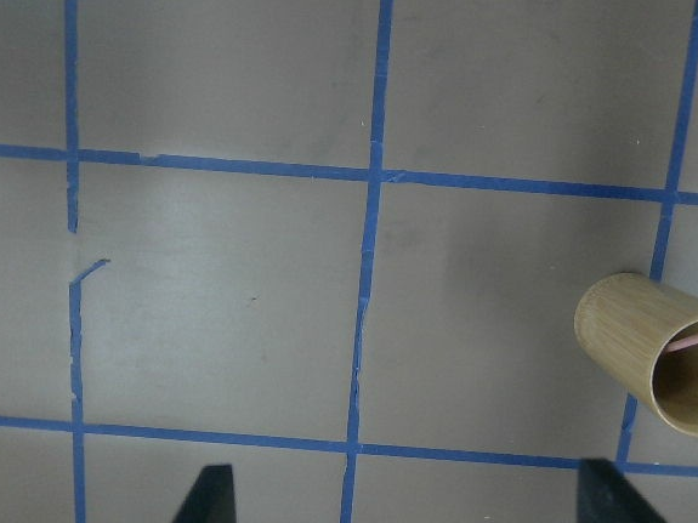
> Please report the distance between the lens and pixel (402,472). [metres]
~0.500m
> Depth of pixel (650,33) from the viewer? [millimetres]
~428mm
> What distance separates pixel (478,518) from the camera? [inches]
~20.1in
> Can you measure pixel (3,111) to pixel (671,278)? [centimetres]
~55.4cm
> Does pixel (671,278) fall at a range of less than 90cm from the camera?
yep
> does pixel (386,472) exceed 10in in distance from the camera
yep
